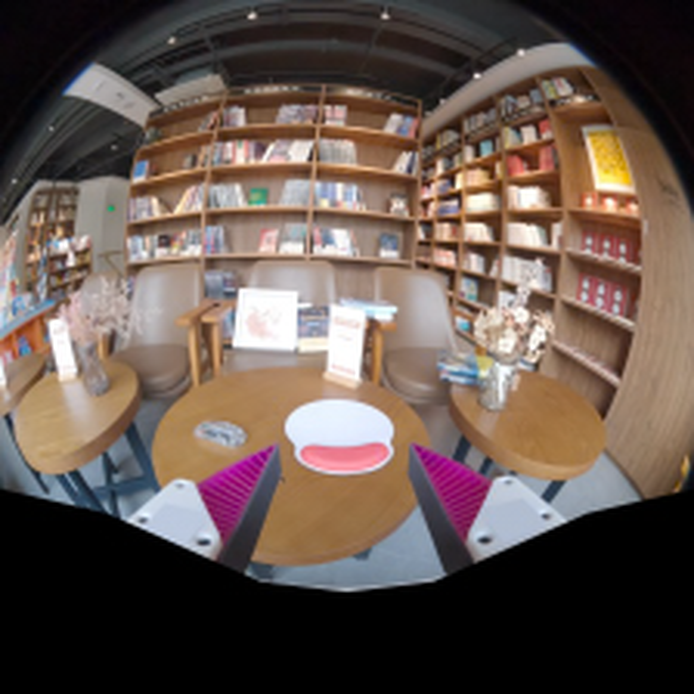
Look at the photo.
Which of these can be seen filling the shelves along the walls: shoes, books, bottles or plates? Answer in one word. Books
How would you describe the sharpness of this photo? The photo is fairly soft and low in resolution, so fine details are blurry.
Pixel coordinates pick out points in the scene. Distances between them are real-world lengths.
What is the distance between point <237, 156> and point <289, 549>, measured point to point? 2390 mm
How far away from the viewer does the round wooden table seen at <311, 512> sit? 363 mm
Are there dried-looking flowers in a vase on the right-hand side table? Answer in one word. Yes
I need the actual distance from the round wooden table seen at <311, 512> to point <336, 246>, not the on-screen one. 2030 mm
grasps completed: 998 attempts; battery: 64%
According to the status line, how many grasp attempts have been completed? The status line says 998 grasp attempts have been completed.
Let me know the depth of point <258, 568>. 569 mm
